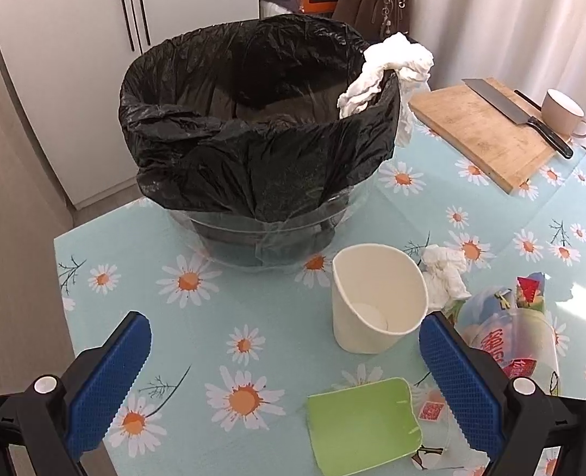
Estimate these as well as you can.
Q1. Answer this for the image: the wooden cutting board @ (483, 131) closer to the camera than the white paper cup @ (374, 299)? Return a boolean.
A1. False

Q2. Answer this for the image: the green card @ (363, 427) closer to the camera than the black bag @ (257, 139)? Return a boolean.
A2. False

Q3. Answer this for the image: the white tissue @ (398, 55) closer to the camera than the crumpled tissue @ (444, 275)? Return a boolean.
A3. True

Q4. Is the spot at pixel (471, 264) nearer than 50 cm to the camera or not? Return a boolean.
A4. True

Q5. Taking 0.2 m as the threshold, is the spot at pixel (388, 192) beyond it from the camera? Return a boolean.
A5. True

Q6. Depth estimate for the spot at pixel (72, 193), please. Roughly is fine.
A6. The distance between the lens and the spot at pixel (72, 193) is 1.24 m.

